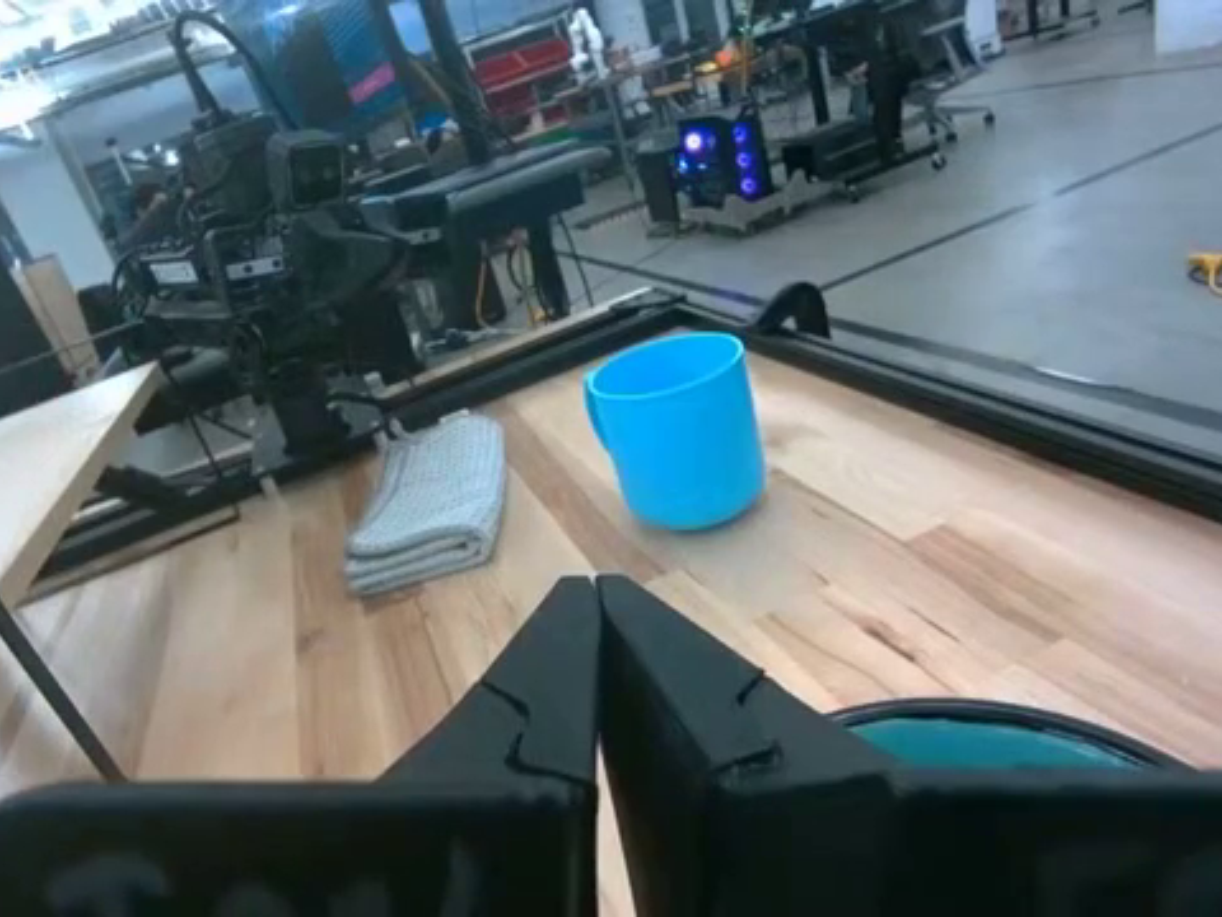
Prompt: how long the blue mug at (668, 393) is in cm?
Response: Approximately 11.7 centimeters.

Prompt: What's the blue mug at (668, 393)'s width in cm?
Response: I'd say 8.2 centimeters.

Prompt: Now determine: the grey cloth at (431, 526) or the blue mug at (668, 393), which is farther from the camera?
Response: the grey cloth

